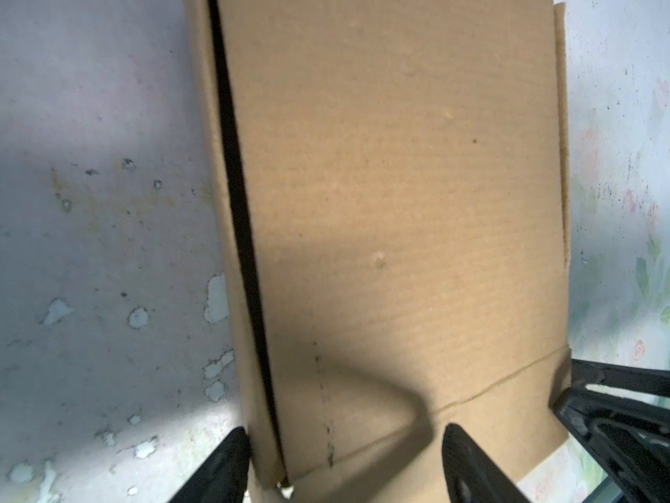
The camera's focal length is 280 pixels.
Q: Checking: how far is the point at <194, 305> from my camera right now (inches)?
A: 4.6 in
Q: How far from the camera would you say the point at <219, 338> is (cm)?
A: 12.0 cm
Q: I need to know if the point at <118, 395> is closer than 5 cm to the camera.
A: no
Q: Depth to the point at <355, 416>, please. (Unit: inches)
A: 3.3 in
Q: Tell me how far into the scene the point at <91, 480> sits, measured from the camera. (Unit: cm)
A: 10.1 cm
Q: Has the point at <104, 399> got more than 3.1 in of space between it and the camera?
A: yes
